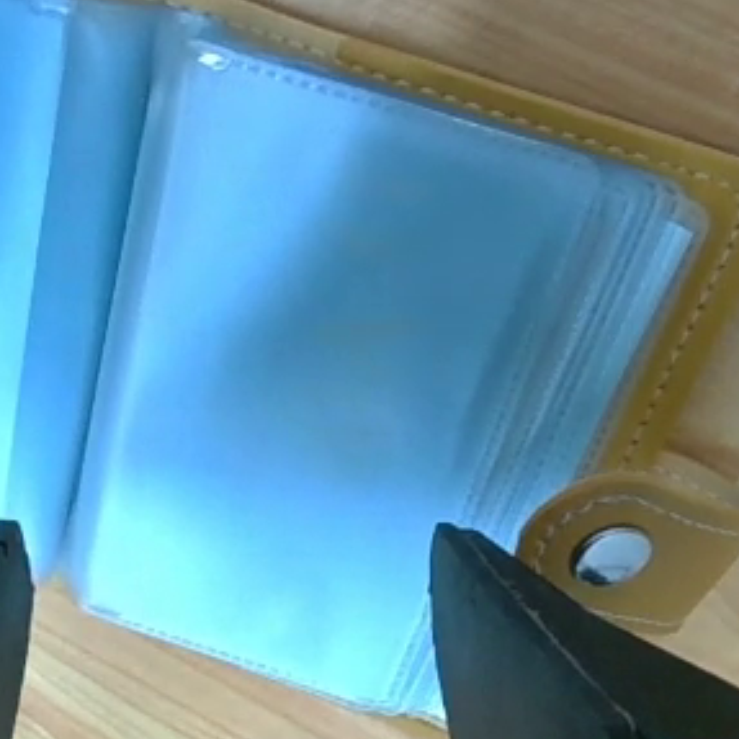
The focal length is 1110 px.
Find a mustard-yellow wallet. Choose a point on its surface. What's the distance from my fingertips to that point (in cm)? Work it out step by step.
Where the fingertips would meet: at (191, 555), depth ≈ 14.9 cm
Mustard-yellow wallet: at (266, 297), depth ≈ 15.1 cm
Ahead = object depth - fingertip depth = 15.1 - 14.9 = 0.2 cm
Right of the fingertips ≈ 1.0 cm
Down from the fingertips ≈ -3.5 cm
Straight-line distance = sqrt(ahead^2 + right^2 + down^2) = sqrt(0.2^2 + 1.0^2 + (-3.5)^2) = 3.6 cm
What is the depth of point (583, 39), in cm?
13.6
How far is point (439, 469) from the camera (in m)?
0.155
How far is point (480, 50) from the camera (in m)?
0.140
